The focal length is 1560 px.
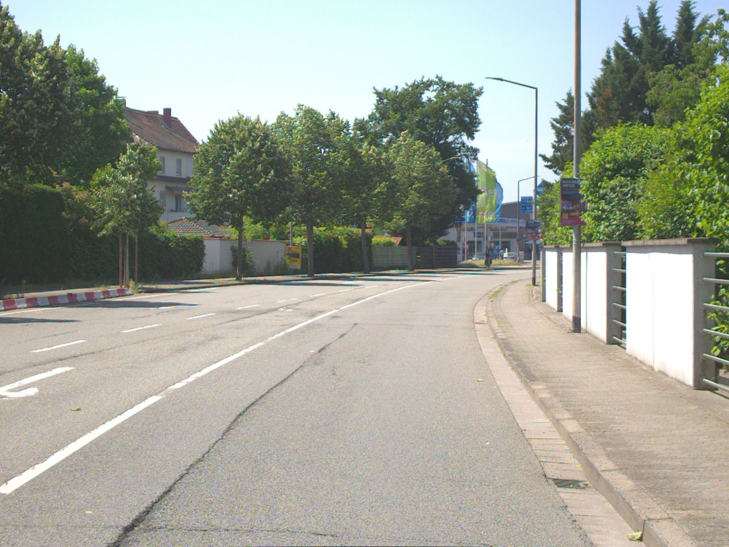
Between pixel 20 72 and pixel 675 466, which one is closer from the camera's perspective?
pixel 675 466

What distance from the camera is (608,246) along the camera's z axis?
25864 mm

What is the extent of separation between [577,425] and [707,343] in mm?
3352

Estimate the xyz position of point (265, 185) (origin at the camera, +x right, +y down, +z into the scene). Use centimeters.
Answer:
(-423, -371, 6644)

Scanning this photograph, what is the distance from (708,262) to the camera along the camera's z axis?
1620cm

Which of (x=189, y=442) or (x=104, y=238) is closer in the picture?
(x=189, y=442)

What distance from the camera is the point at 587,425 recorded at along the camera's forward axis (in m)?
13.4

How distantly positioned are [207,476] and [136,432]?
7.57ft

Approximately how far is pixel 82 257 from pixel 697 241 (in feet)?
149

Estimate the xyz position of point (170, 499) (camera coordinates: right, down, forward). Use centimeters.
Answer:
(-120, 140, 969)

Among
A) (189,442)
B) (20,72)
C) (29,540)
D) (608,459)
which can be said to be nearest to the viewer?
(29,540)

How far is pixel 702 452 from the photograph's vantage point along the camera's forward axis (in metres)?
11.7

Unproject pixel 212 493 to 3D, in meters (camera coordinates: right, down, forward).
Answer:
(-0.98, 1.40, 10.04)

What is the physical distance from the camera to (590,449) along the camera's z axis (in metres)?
12.1

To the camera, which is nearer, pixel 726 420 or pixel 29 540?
pixel 29 540

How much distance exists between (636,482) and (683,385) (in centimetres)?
697

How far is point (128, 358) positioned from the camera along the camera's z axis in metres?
21.0

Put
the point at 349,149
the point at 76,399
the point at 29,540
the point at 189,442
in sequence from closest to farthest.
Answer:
the point at 29,540 < the point at 189,442 < the point at 76,399 < the point at 349,149

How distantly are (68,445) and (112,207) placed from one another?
45.1m

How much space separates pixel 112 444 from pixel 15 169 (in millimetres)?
33992

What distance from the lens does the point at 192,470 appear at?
10.9 meters

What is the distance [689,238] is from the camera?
62.4 feet

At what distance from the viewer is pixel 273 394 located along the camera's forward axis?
16.7m
